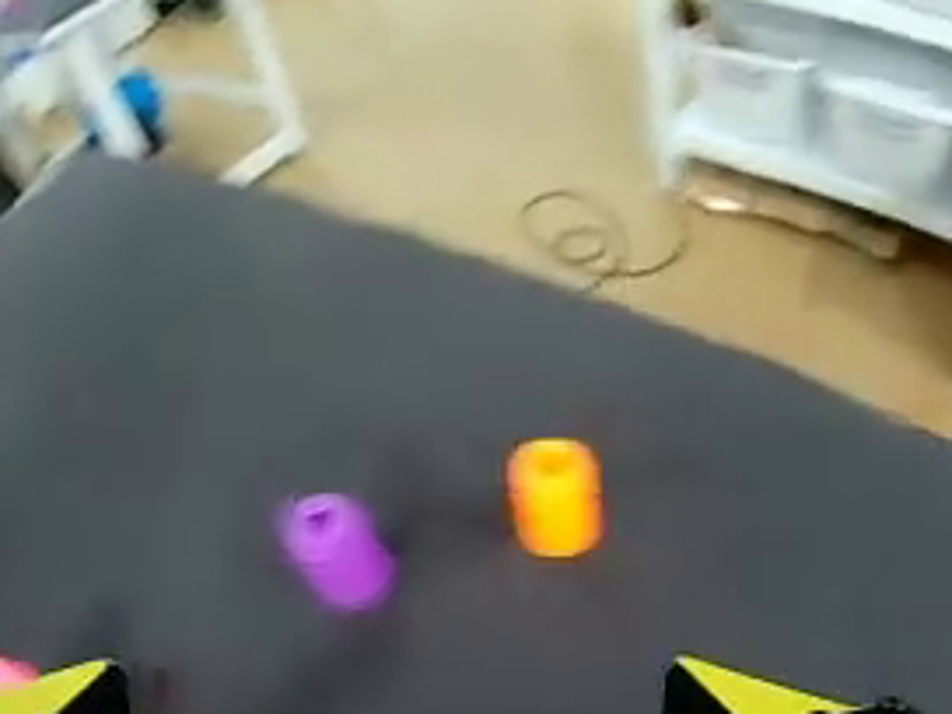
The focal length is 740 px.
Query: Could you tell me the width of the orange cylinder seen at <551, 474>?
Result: 3.9 cm.
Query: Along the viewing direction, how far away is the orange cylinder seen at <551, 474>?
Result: 31.9 cm.
